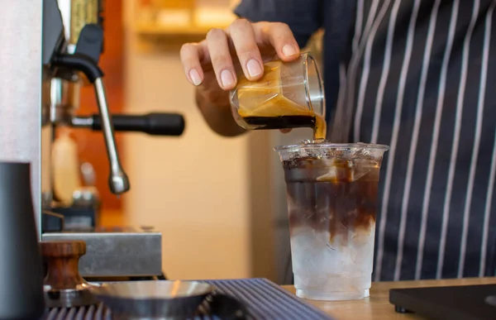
How far does the clear glass cup at column 332, row 216 extend at its longest?
1) 7.0 cm
2) 24.9 cm
3) 3.8 cm
4) 13.2 cm

4) 13.2 cm

